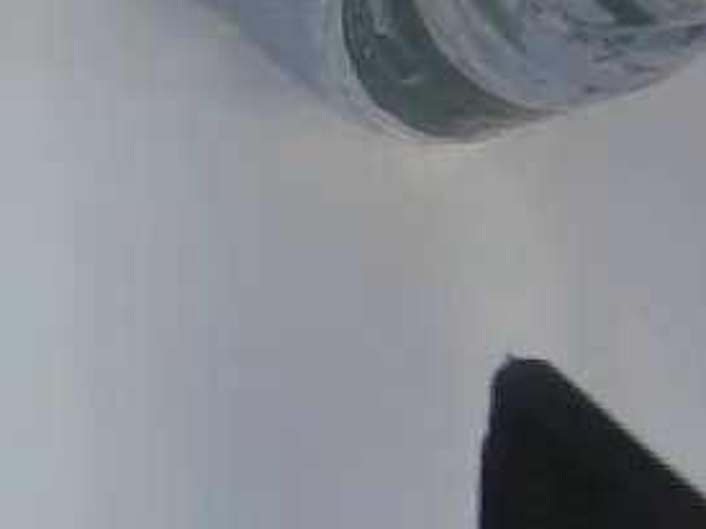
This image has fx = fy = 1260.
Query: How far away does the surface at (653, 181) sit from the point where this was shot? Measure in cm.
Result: 35.3 centimetres
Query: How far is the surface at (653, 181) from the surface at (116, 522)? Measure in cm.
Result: 16.7 centimetres
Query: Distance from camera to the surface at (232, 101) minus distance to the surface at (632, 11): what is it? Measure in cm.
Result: 10.6 centimetres
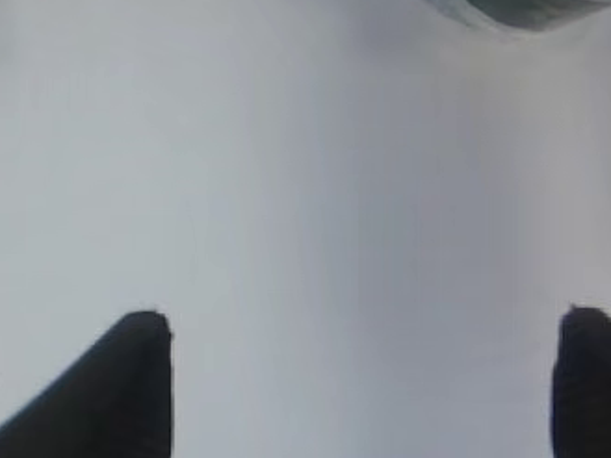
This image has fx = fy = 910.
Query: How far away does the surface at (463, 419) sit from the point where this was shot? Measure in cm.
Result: 31.7 centimetres
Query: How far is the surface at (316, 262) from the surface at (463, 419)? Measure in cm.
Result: 7.4 centimetres
